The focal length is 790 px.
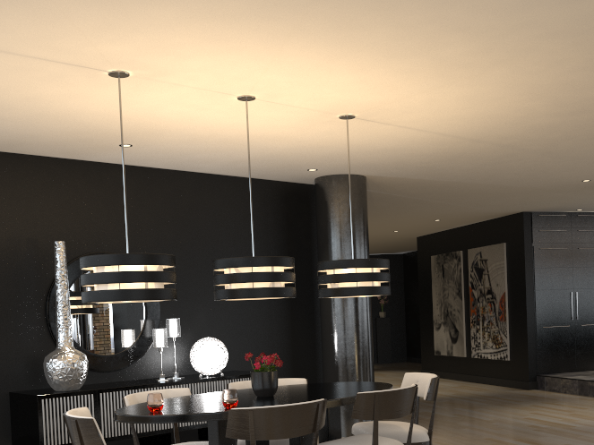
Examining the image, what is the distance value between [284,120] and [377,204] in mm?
4873

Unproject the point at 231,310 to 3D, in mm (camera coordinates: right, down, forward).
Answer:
(-661, 886, 8002)

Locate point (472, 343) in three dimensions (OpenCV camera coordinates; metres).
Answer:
(3.02, 2.06, 13.31)

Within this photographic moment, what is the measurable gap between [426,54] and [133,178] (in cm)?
370

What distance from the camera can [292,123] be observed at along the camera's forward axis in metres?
6.10

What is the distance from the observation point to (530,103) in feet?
18.7

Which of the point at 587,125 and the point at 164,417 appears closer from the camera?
the point at 164,417

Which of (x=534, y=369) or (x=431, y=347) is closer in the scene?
(x=534, y=369)

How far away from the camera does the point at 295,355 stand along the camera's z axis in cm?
844

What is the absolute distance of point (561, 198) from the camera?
10.7 metres

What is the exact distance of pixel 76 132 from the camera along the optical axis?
622 cm

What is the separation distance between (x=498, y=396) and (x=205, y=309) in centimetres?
529

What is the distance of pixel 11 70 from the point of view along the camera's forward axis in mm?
4708

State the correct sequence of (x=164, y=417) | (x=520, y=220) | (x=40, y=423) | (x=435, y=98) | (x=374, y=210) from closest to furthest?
(x=164, y=417)
(x=435, y=98)
(x=40, y=423)
(x=374, y=210)
(x=520, y=220)

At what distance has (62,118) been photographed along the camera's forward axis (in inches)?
228

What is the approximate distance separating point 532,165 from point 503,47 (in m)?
3.88

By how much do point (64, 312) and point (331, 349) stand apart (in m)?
2.88

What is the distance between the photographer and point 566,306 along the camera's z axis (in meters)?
12.0

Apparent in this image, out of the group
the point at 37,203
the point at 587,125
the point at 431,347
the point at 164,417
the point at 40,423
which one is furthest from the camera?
the point at 431,347

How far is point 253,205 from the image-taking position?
8339mm

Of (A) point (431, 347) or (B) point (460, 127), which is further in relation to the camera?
(A) point (431, 347)

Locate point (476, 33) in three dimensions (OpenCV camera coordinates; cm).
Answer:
(94, -98, 428)

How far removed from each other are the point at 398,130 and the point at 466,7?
252 cm
